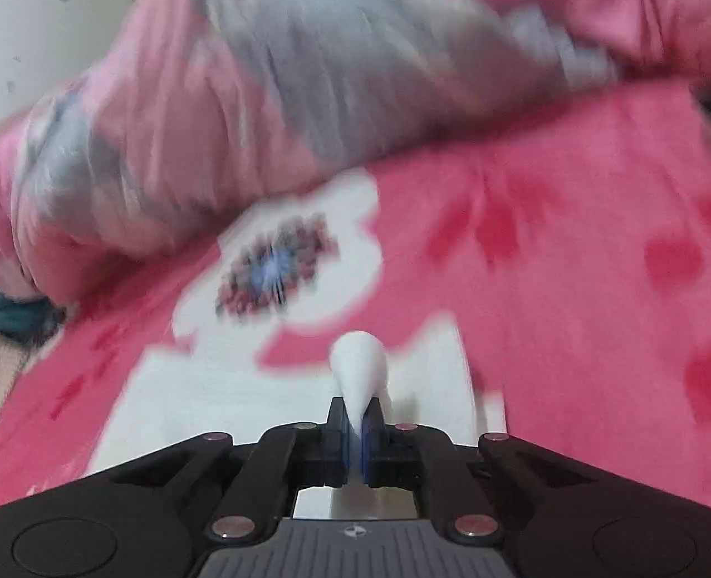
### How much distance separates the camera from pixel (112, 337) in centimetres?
45.9 centimeters.

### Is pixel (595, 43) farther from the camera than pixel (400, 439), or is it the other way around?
Pixel (595, 43) is farther.

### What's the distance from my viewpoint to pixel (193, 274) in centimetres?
45.6 centimeters.

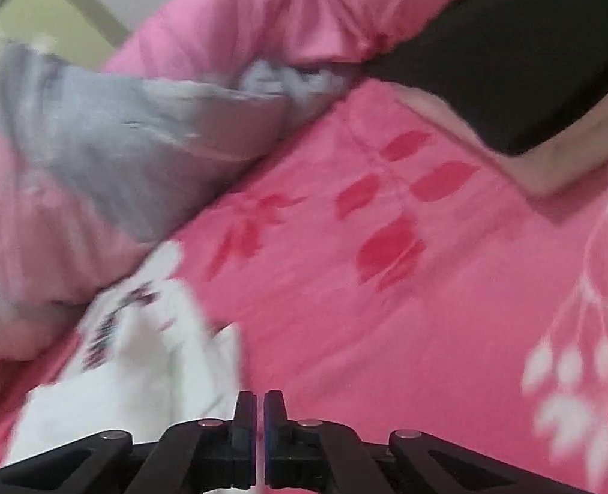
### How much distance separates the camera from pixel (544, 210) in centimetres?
20.1 centimeters.

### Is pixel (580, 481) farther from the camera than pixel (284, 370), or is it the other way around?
Pixel (284, 370) is farther.

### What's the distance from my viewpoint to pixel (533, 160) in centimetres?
19.4 centimeters.

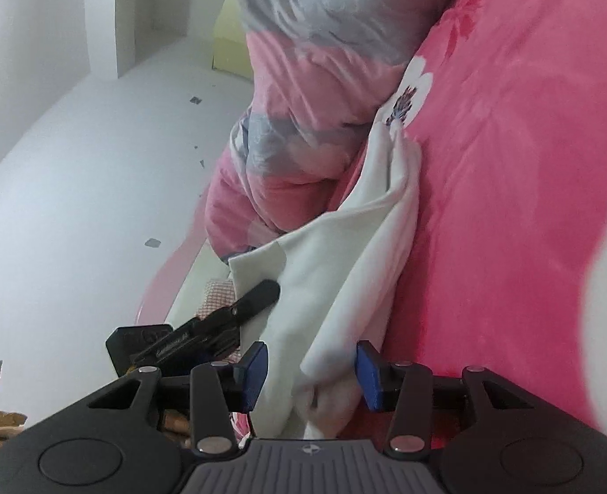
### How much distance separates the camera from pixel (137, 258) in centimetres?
162.3 centimeters.

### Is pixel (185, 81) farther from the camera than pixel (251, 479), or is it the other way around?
Pixel (185, 81) is farther.

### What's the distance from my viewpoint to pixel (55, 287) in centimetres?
139.7 centimeters.

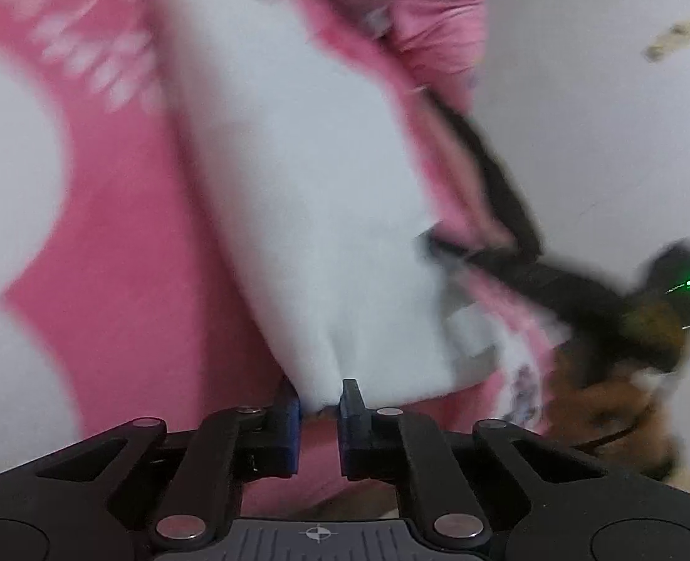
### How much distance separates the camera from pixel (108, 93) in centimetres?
16.9 centimeters.

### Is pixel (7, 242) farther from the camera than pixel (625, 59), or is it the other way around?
Pixel (625, 59) is farther.

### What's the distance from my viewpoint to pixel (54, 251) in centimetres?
12.6 centimeters.

